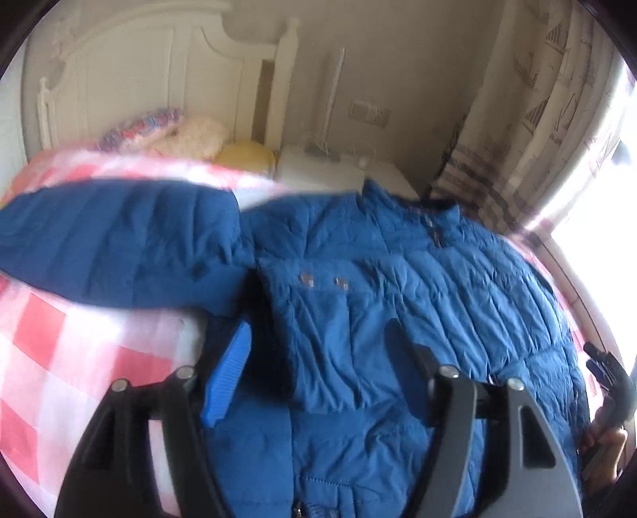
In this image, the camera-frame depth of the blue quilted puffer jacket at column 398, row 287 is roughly 9.2 in.
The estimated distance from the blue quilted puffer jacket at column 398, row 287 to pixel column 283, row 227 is 5.3 in.
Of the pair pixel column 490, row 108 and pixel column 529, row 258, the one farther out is pixel column 490, row 108.
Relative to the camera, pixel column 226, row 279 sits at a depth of 6.9 in.
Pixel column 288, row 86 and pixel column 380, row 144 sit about 18.5 in from each other.
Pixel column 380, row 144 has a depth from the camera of 38.4 in.
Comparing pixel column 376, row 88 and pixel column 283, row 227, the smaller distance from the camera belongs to pixel column 283, row 227.
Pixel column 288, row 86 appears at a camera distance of 29.3 in.
